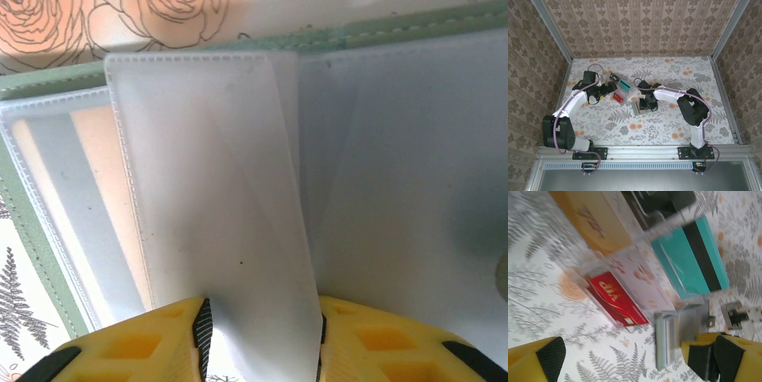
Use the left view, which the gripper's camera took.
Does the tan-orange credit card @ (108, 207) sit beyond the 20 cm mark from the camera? No
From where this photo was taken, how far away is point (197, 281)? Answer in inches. Estimated at 3.8 in.
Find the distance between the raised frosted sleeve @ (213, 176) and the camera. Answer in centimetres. Roughly 8.1 cm.
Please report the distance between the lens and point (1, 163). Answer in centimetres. 9.9 cm.
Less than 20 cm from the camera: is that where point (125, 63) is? Yes
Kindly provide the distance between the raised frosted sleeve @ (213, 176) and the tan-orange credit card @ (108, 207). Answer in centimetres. Straight line: 3.9 cm.
